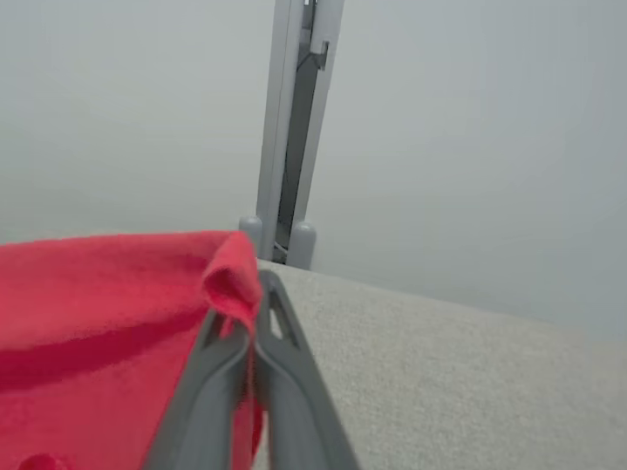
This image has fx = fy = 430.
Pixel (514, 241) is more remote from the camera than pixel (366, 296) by 31.1 centimetres.
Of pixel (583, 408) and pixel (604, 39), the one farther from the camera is pixel (604, 39).
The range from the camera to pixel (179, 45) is 58.4 centimetres.
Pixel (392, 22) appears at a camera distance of 56.0 centimetres.
